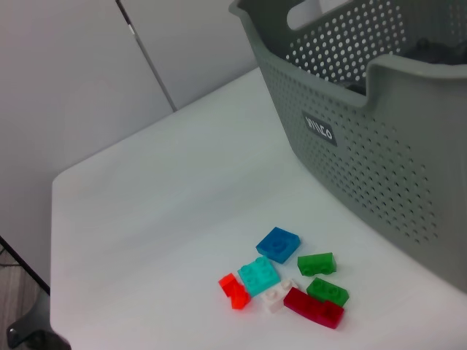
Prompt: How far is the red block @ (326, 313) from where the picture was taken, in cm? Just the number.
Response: 35.6

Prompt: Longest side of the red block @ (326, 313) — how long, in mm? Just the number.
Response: 49

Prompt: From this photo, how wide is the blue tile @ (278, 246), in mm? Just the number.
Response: 35

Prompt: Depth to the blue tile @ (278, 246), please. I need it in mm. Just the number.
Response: 438

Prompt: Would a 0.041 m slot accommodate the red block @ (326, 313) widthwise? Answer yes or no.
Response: yes

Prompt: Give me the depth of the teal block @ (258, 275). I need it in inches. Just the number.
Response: 16.3

